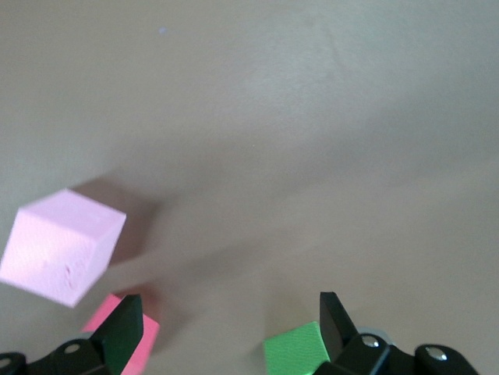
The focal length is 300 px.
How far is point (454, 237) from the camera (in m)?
0.302
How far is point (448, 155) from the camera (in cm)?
28.2
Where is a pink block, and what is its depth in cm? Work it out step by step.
Location: (65, 234)
Edges: (41, 295), (79, 194)
Apparent span = √((79 - 41)² + (295 - 194)²) = 108 px
Physical span ≈ 8.7 cm
Depth = focal length · physical span / apparent span = 300 · 8.7 / 108 = 24.2 cm
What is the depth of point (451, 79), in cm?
26.6
